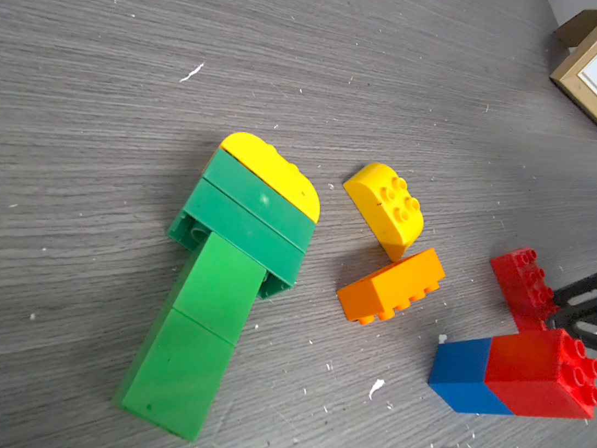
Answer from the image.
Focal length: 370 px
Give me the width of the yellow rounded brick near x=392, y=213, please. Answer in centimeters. 3.6 cm
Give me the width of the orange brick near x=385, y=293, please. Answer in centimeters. 2.4 cm
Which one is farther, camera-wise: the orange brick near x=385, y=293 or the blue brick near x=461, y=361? The blue brick is more distant.
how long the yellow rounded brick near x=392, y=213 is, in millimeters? Around 57 mm, longest side.
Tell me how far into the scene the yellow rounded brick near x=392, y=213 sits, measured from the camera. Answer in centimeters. 24.4 cm from the camera.
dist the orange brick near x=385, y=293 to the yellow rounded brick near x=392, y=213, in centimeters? About 6.5 cm apart.
